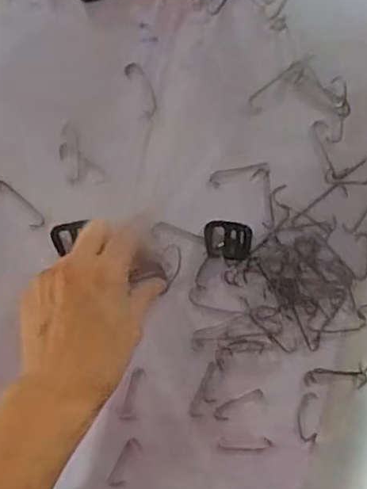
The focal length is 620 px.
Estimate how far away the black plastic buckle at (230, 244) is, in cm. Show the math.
Opposite edges: (204, 241), (252, 241)
Real size: about 3.4 cm
Size in pixels = 252 - 204 = 48 px
Distance = focal length * real size / size in pixels = 620 * 3.4 / 48 = 43.9 cm
